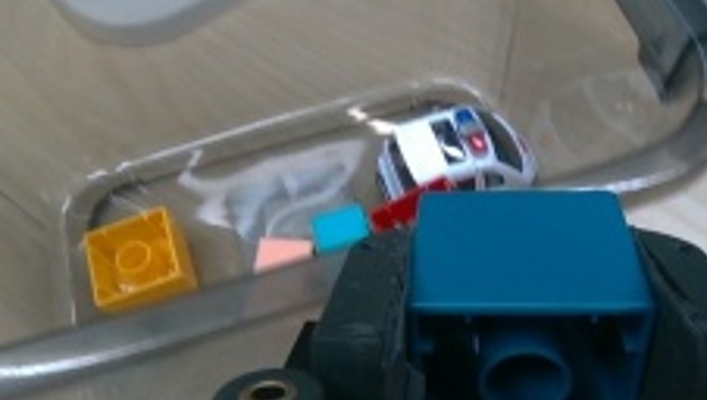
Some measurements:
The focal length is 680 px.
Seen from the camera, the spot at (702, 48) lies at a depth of 16 cm.
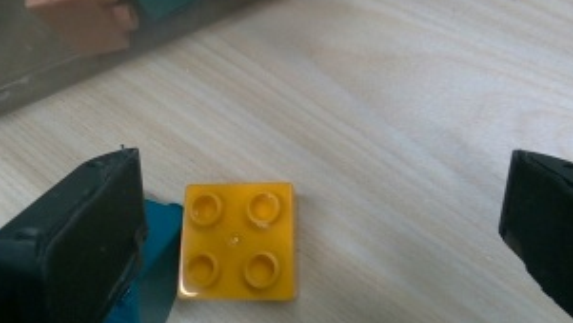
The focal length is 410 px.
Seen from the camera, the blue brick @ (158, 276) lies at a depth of 11 cm.
